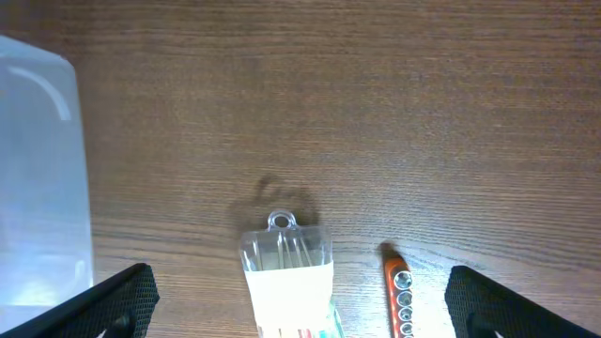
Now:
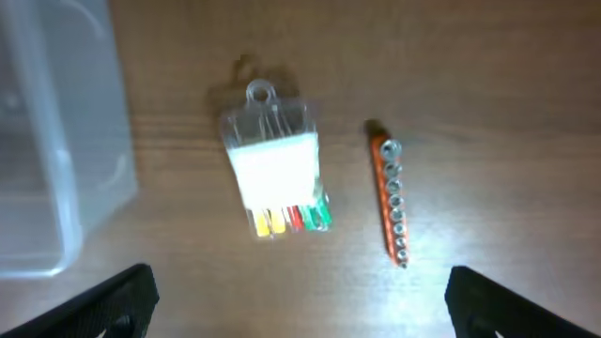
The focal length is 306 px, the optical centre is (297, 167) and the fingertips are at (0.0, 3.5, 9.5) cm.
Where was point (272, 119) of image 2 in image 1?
[291, 246]
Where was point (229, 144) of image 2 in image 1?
[247, 266]
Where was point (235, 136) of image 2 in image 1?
[254, 259]
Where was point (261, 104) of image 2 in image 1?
[281, 231]
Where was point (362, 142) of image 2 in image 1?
[375, 263]
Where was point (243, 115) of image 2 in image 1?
[264, 240]
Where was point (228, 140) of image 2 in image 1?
[247, 259]
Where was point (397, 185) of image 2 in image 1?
[409, 313]
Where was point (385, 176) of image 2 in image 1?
[398, 303]
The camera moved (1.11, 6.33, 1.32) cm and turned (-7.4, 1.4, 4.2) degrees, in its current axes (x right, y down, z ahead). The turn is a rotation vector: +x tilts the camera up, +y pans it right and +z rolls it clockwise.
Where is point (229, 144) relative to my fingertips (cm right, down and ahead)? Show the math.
Match in image 1: (247, 266)
Lens distortion: small
With the camera's turn undone = (247, 266) rotated by (7.4, -1.4, -4.2) degrees = (247, 228)
Disparity in y = 228 - 144 = 84 px
Pixels from centre = 228 - 167 = 61 px
Depth = (focal length * move down - pixels from centre * move ahead) / disparity = (306 * 6.33 - 61 * 1.32) / 84 = (1936.98 - 80.52) / 84 = 1856.46 / 84 = 22.1 cm
Right of the camera = (x - centre x) * depth / focal length = (229 - 297) * 22.1 / 306 = -4.9 cm
Down from the camera = (y - centre y) * depth / focal length = (144 - 167) * 22.1 / 306 = -1.7 cm
Offset = (right, down, depth) - fingertips = (-4.9, -1.7, 22.1) - (0.0, 3.5, 9.5) = (-4.9, -5.2, 12.6) cm
Is that point where the fingertips would close? no
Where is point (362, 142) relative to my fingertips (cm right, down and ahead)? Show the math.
Match in image 1: (375, 263)
Lens distortion: small
With the camera's turn undone = (375, 263) rotated by (7.4, -1.4, -4.2) degrees = (370, 215)
Disparity in y = 215 - 142 = 73 px
Pixels from centre = 215 - 167 = 48 px
Depth = (focal length * move down - pixels from centre * move ahead) / disparity = (306 * 6.33 - 48 * 1.32) / 73 = (1936.98 - 63.36) / 73 = 1873.62 / 73 = 25.7 cm
Right of the camera = (x - centre x) * depth / focal length = (362 - 297) * 25.7 / 306 = 5.5 cm
Down from the camera = (y - centre y) * depth / focal length = (142 - 167) * 25.7 / 306 = -2.1 cm
Offset = (right, down, depth) - fingertips = (5.5, -2.1, 25.7) - (0.0, 3.5, 9.5) = (5.5, -5.6, 16.2) cm
Is that point where the fingertips would close? no
